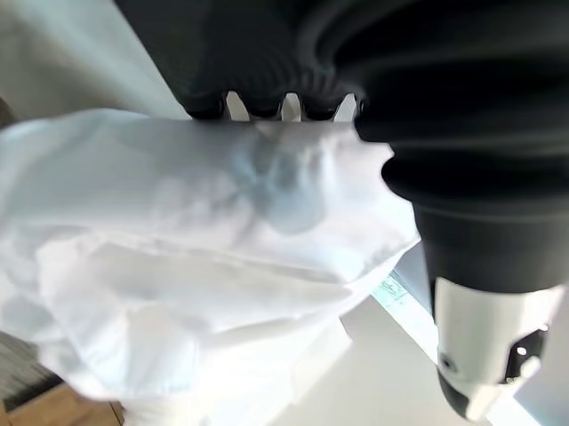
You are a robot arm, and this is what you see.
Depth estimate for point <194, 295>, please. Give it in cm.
14.8 cm
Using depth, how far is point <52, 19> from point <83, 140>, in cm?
15.6 cm
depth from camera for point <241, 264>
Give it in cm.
13.4 cm
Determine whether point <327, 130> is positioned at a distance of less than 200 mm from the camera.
yep
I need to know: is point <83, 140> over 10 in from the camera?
nope
